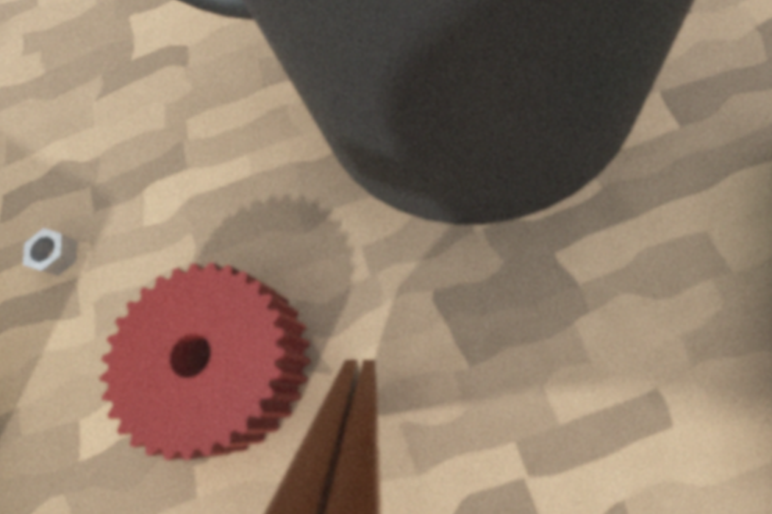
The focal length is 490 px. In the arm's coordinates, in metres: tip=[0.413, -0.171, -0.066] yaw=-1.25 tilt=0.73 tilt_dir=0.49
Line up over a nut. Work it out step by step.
Nut: pixel (44, 249)
Spot straight below the gripper: (369, 389)
Gap right in the picture ≈ -0.083 m
Gap up in the picture ≈ 0.035 m
Picture right, in the arm's axes = (cos(yaw), sin(yaw)) = (cos(-1.25), sin(-1.25)) = (0.315, -0.949)
Picture up, in the arm's axes = (-sin(yaw), cos(yaw)) = (0.949, 0.315)
Move = gap right × picture right + gap up × picture up = -0.083 × (0.315, -0.949) + 0.035 × (0.949, 0.315) = (0.007, 0.090) m
Goal = tip + move = (0.413, -0.171) + (0.007, 0.090) = (0.420, -0.081) m
Distance to move = √(0.007² + 0.090²) = 0.090 m
Lined up already (within 0.02 m)? 0.090 ≥ 0.02, so no
